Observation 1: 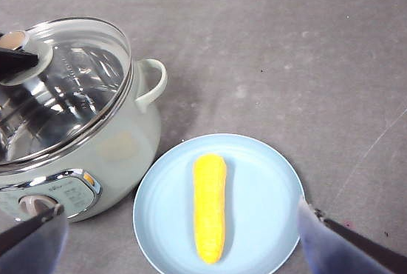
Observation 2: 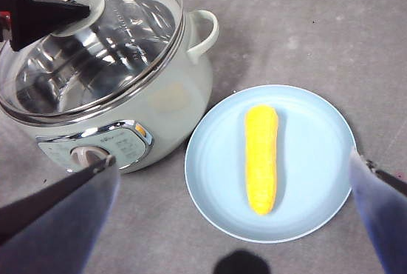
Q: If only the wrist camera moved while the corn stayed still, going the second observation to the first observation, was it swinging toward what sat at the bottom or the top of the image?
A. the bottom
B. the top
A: B
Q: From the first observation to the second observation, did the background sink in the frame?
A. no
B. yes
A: A
